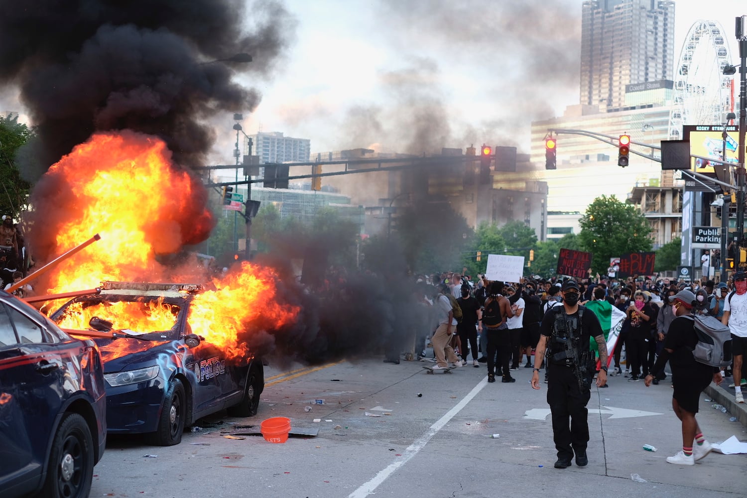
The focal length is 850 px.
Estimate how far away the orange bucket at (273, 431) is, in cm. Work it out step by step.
Endpoints: (260, 428), (291, 428)
Real size ≈ 31.7 cm
Apparent size = 291 − 260 = 31 px
Depth = focal length × real size / apparent size = 850 × 31.7 / 31 = 869.2 cm
